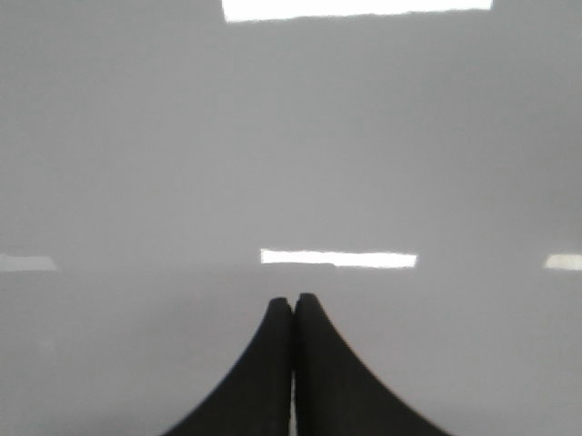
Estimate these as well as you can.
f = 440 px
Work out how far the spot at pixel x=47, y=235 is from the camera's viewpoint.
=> around 7.9 in
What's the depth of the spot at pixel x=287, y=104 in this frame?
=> around 8.2 in
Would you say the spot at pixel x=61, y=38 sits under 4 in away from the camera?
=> nope
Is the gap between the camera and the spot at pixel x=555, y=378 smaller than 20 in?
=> yep
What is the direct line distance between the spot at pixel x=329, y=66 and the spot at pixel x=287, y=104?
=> around 1.0 in
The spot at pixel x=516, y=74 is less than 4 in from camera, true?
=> nope
